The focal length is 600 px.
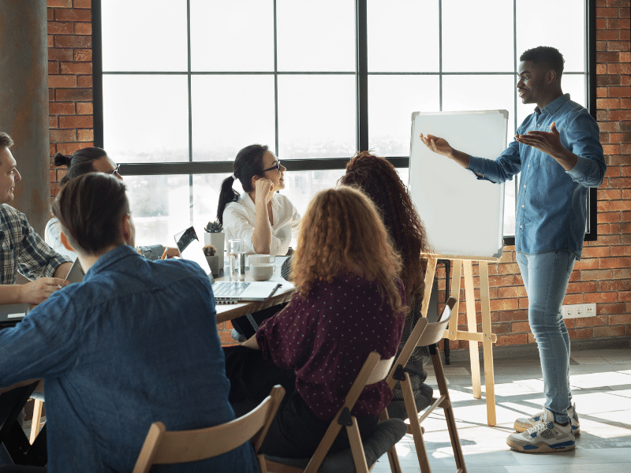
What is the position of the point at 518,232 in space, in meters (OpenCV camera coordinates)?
(0.92, -0.02, 2.72)

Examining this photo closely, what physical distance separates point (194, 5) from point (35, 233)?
2.05m

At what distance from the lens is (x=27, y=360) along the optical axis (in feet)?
3.47

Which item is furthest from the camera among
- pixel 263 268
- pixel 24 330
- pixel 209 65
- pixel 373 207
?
pixel 209 65

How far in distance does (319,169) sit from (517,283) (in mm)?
1529

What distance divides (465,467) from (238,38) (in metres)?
2.81

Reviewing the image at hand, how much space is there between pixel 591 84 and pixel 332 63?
5.77ft

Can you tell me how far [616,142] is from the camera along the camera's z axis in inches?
161

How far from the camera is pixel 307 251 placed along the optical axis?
1601 mm

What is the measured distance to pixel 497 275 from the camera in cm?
398

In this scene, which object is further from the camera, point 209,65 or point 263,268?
point 209,65

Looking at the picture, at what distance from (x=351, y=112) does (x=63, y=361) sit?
10.3 feet

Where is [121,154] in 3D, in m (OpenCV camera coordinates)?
(-1.19, -0.50, 3.70)

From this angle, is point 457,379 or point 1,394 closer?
point 1,394

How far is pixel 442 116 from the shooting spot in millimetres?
3371

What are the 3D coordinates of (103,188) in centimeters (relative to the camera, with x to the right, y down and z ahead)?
(-41, -9, 118)

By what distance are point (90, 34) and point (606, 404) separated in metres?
3.50

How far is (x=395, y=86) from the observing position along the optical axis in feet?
13.1

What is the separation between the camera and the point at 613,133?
408 centimetres

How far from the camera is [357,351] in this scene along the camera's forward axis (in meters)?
1.50

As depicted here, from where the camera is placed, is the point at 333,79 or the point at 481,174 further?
the point at 333,79

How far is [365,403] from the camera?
5.17ft

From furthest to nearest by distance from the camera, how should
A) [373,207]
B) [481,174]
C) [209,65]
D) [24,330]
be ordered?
[209,65]
[481,174]
[373,207]
[24,330]
